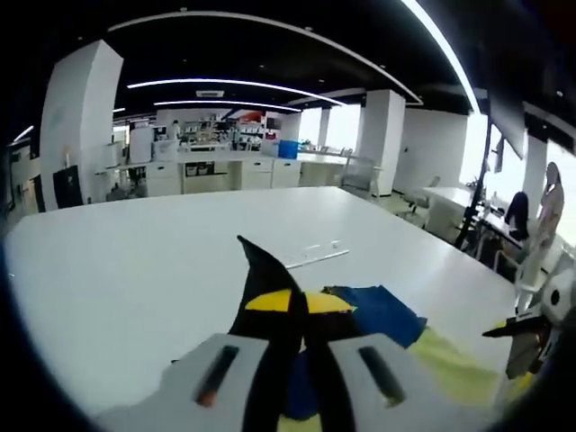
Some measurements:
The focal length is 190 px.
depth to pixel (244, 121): 5.3 meters
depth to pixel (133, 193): 1.6 meters
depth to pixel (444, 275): 0.4 meters
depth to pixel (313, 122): 5.6 meters
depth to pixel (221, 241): 0.5 meters
